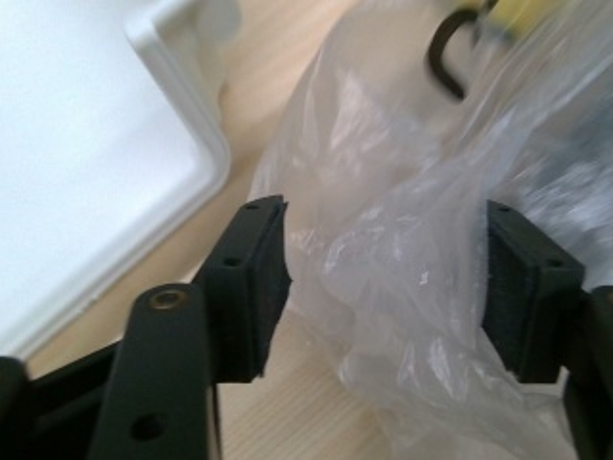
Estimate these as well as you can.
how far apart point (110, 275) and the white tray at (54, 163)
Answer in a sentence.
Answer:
Measured point to point, point (110, 275) and the white tray at (54, 163) are 6.0 cm apart.
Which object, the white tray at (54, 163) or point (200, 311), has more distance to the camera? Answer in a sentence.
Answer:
In this photo, of the white tray at (54, 163) and point (200, 311), the more distant one is the white tray at (54, 163).
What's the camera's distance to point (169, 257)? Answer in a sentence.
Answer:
Seen from the camera, point (169, 257) lies at a depth of 18.0 cm.
